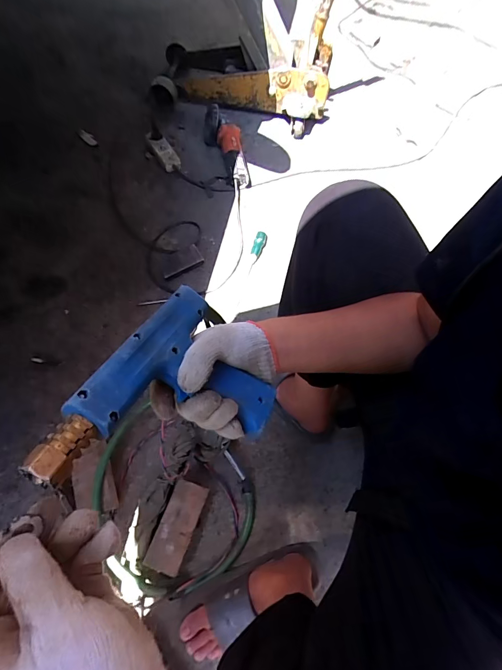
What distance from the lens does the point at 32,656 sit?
17.3cm

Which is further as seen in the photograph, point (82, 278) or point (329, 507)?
point (82, 278)

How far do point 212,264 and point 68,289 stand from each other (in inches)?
14.98

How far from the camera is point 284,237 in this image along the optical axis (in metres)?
0.994

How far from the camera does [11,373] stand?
0.788m

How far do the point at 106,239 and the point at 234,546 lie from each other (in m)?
0.800

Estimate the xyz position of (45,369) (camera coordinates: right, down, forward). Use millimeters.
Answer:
(-488, 81, 802)

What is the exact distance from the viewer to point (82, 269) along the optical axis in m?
0.887

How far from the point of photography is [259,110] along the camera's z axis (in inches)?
45.73

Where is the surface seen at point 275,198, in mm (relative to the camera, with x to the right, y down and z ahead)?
(76, -430, 1063)

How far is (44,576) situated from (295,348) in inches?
10.85

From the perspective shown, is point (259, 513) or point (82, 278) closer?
point (259, 513)

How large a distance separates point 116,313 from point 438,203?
115.4 cm

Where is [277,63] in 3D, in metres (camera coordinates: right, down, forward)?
(0.080, -0.818, 1.019)

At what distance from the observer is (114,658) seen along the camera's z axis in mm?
181

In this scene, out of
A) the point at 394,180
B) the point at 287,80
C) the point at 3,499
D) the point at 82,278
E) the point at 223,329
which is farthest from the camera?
the point at 394,180

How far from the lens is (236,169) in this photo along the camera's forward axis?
100.3cm

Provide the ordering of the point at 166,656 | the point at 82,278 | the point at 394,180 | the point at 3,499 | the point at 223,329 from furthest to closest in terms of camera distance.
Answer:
the point at 394,180 → the point at 82,278 → the point at 3,499 → the point at 166,656 → the point at 223,329

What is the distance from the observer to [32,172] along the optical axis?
1055mm

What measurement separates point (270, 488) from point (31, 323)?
0.712m

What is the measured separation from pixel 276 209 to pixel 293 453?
714 mm

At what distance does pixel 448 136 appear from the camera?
1180 millimetres

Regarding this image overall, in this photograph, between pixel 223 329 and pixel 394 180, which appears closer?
pixel 223 329
